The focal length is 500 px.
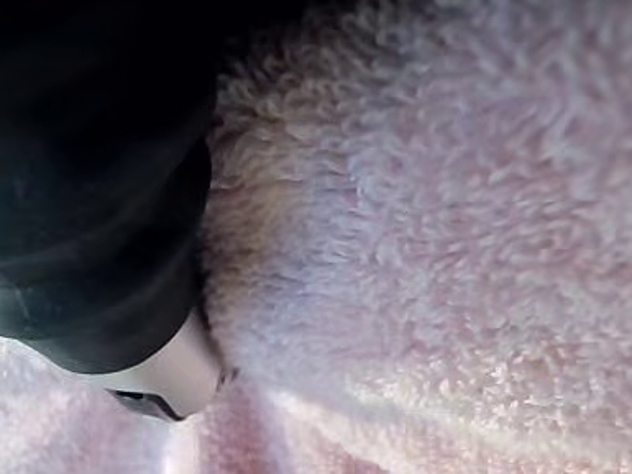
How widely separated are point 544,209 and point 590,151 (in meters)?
0.013

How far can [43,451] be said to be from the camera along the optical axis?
0.342 ft

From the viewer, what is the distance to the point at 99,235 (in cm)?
6.6

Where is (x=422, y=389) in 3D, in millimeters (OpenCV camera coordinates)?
(17, 24, 77)

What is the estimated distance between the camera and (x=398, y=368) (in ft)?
0.252

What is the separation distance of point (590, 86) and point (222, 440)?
0.094m

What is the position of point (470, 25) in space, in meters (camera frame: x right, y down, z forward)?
(0.024, -0.032, 0.083)

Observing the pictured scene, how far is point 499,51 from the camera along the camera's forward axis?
0.275 ft

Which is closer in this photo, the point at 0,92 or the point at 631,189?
the point at 0,92

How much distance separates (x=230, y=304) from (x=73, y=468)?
0.211 feet

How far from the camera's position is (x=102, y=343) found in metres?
0.066

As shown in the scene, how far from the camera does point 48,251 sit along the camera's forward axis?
64 millimetres

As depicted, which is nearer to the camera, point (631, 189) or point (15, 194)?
point (15, 194)

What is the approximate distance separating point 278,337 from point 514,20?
0.203 ft

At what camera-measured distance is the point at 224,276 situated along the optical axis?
0.251 ft

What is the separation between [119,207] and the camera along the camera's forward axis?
6.5 cm

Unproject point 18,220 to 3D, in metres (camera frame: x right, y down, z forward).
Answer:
(-0.037, -0.002, 0.060)

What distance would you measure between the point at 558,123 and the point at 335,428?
2.63 inches

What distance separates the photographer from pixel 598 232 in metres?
0.086

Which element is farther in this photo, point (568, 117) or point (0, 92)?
point (568, 117)
